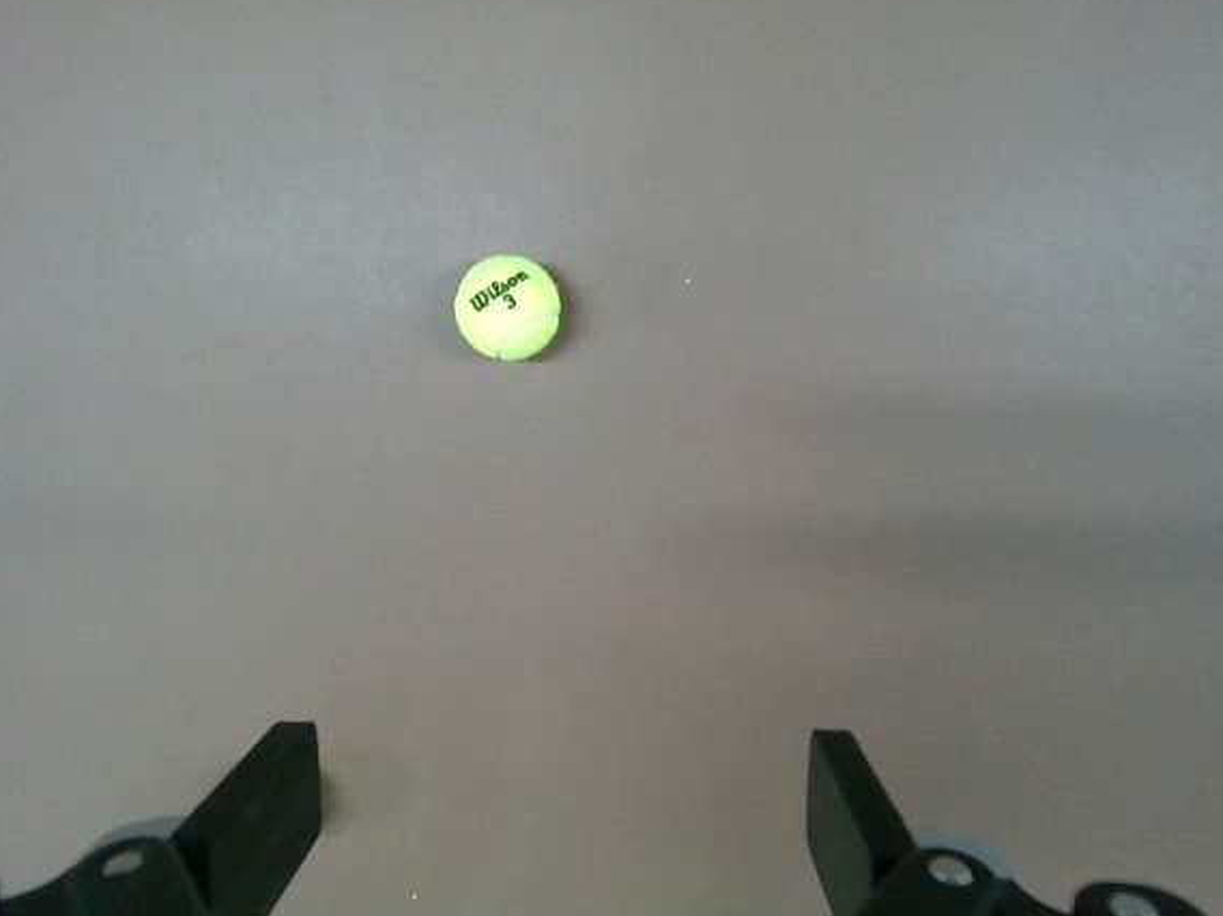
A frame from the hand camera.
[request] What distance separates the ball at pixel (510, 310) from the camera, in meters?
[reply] 0.529 m
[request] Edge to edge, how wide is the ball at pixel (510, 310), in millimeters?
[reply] 70 mm
